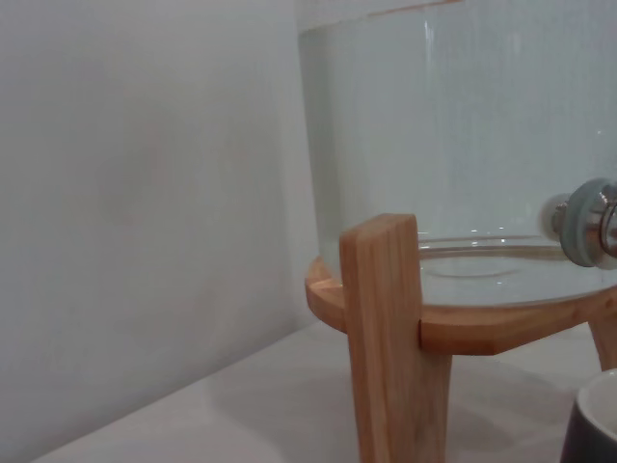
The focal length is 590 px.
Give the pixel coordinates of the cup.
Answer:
[594, 423]

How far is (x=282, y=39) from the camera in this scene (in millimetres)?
433

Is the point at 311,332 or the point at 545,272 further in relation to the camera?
the point at 311,332

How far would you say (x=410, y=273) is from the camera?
212mm

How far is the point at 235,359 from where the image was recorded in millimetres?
439

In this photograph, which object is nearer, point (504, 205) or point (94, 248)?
point (504, 205)

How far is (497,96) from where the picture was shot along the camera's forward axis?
0.695 feet

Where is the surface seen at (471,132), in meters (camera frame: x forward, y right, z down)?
(0.217, 0.062, -0.037)

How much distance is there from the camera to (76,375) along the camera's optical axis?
358mm

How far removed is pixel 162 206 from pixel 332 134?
6.90 inches

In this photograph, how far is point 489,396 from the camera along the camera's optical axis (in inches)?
13.91

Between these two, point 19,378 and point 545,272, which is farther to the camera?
point 19,378

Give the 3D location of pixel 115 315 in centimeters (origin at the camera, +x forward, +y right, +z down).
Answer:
(36.9, -11.7, 5.1)

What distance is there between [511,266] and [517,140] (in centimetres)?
4.8

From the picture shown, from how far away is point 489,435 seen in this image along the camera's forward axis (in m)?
0.317

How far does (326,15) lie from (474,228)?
100 millimetres

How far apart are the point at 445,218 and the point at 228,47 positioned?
237 mm

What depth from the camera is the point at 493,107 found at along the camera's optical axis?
21.3 centimetres
